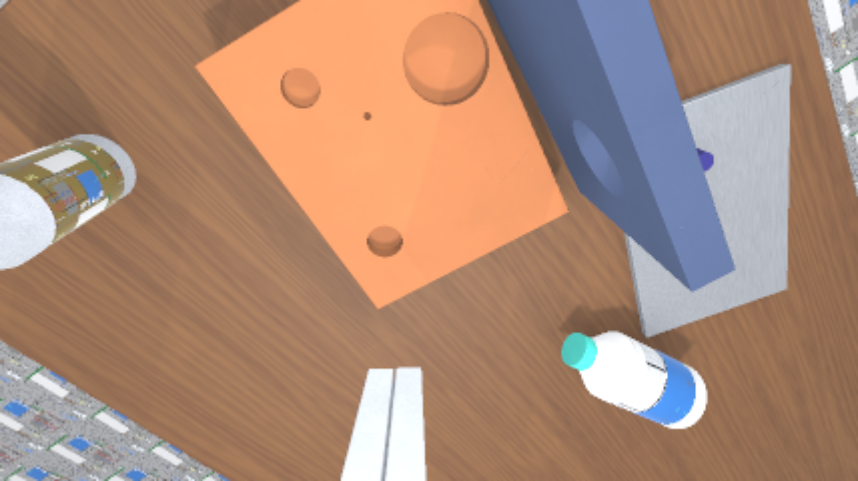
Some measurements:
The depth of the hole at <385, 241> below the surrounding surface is 1.1 cm.
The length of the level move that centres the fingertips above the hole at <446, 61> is 8.3 cm.
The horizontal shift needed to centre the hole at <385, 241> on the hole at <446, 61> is 12.6 cm.
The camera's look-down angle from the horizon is 62°.
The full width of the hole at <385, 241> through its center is 2.5 cm.
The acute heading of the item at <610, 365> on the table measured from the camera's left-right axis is 31°.
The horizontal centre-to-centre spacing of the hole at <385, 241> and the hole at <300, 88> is 11.3 cm.
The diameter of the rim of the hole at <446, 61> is 5.2 cm.
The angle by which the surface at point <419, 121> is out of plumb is 90°.
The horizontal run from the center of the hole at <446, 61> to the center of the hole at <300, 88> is 8.8 cm.
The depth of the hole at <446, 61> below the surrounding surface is 1.2 cm.
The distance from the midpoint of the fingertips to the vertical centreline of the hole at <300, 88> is 7.9 cm.
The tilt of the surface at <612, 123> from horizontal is 90°.
